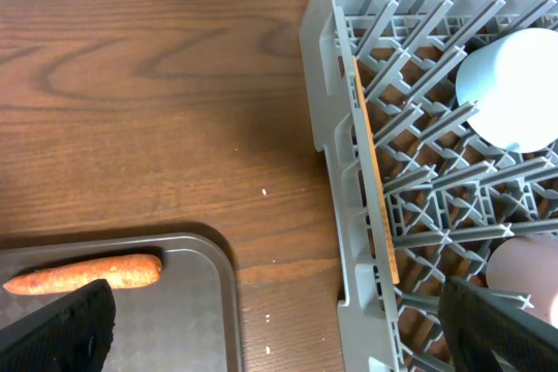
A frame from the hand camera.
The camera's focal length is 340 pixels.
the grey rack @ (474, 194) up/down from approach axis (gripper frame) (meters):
0.08 down
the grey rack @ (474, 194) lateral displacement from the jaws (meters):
0.21 to the right
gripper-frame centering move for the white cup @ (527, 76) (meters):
0.22 to the right; 0.04 up
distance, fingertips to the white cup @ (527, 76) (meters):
0.32
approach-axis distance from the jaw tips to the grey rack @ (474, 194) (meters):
0.24
